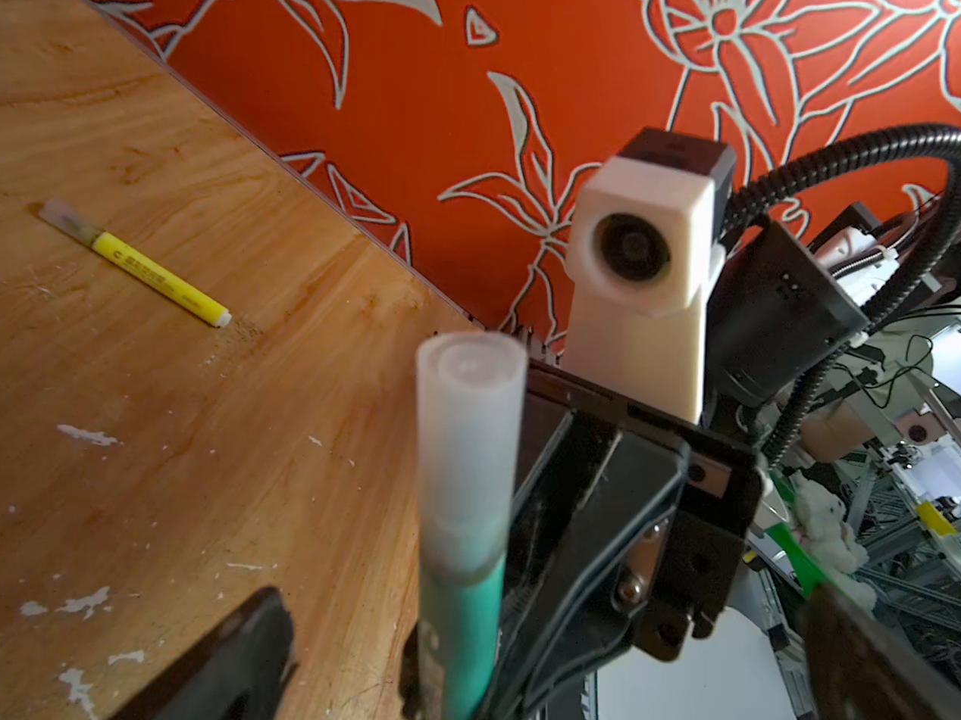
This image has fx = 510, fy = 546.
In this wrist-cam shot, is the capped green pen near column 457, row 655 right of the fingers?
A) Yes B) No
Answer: B
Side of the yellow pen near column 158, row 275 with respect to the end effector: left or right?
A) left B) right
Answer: A
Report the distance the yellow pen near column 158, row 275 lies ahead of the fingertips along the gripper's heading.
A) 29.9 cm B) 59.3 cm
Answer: A
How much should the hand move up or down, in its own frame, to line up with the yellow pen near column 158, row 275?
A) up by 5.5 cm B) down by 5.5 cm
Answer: B
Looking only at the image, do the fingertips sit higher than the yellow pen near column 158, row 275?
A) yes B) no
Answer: B
